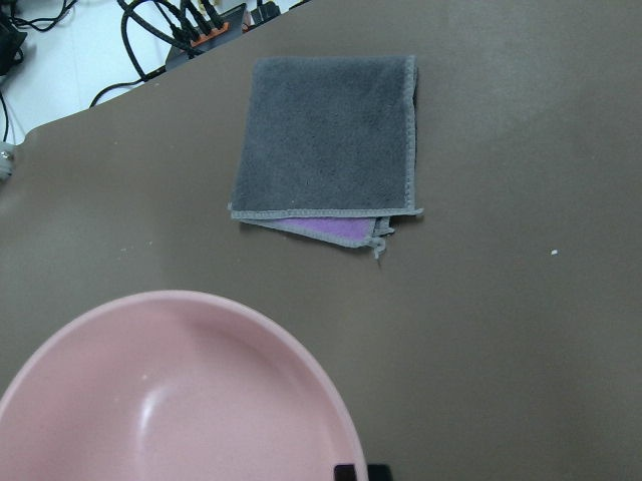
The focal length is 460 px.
point (475, 415) distance from lens (mm) = 272
straight-line distance point (239, 277) to point (73, 262) (mm) = 165
point (350, 382) distance from viewpoint (mm) = 302
z offset point (239, 277) from point (552, 434) (mm) = 84
point (73, 262) or point (314, 70) farther away = point (73, 262)
